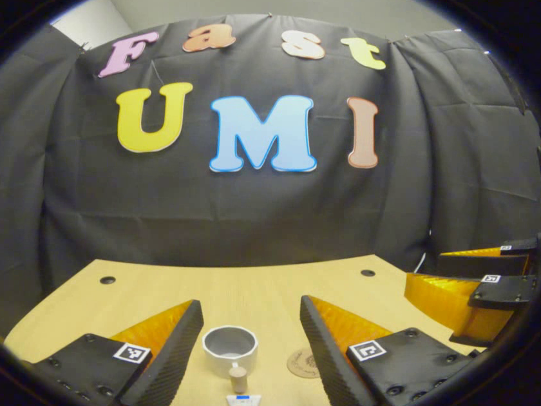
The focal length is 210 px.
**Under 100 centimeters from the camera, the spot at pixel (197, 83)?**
yes

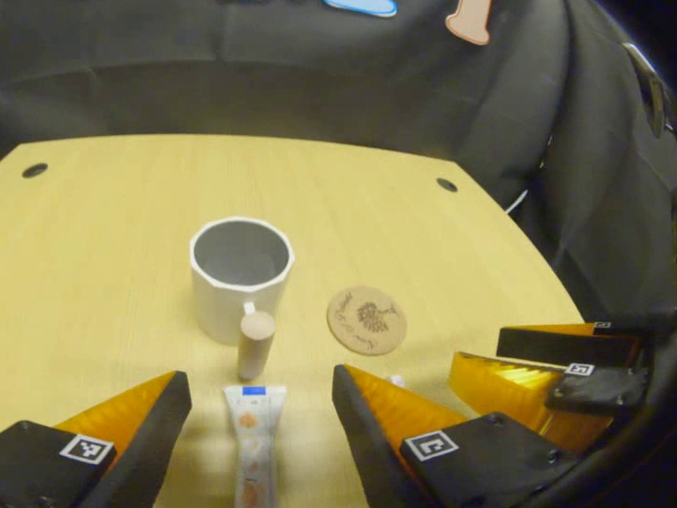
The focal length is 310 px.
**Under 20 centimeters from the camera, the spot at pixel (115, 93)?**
no

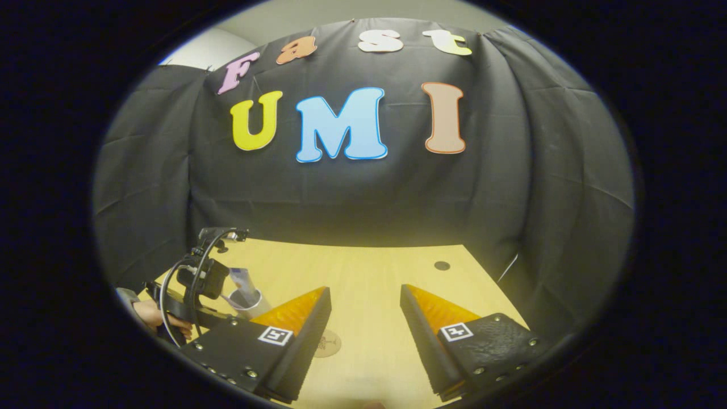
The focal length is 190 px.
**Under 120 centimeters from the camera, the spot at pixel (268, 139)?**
yes

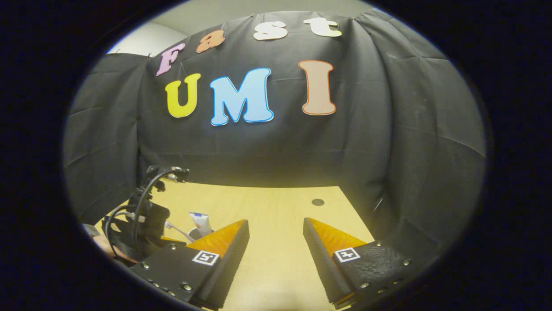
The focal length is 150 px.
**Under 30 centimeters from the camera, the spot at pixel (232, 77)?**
no

